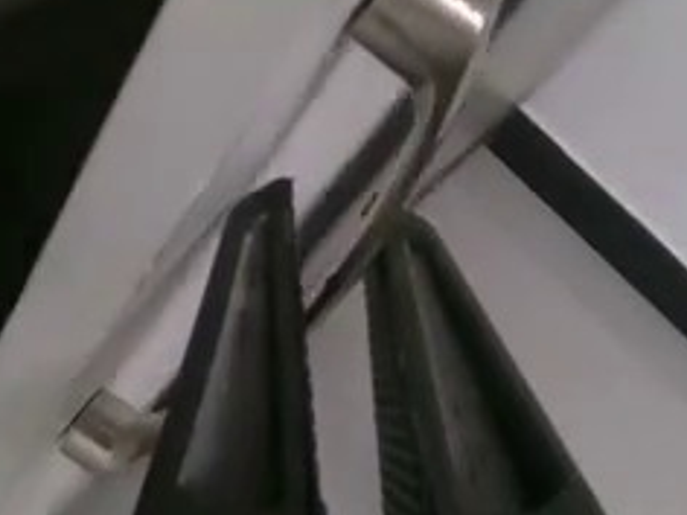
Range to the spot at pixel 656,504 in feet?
3.7 ft from the camera.

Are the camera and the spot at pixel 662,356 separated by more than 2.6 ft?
yes

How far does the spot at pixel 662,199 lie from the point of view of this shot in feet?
Approximately 4.3 ft.

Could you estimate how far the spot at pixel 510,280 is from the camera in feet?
About 4.0 ft.

